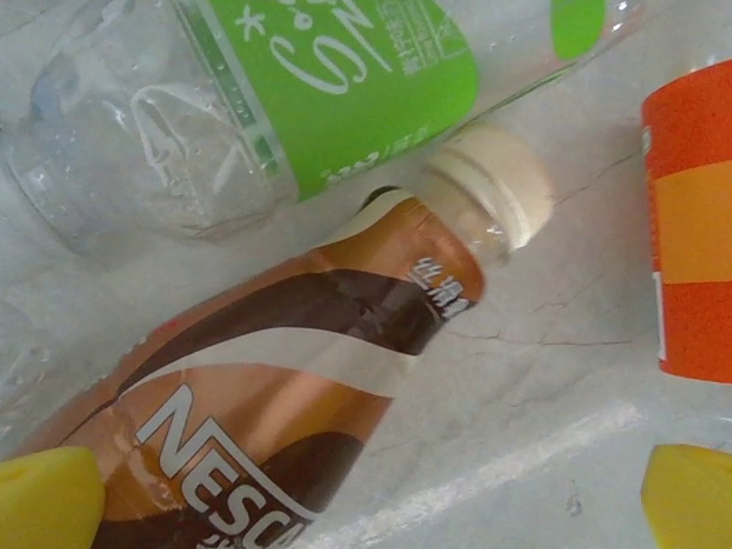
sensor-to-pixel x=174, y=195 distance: 0.10 m.
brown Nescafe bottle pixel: x=280, y=393
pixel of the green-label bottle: x=321, y=62
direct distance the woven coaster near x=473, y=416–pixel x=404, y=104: Not in this picture.
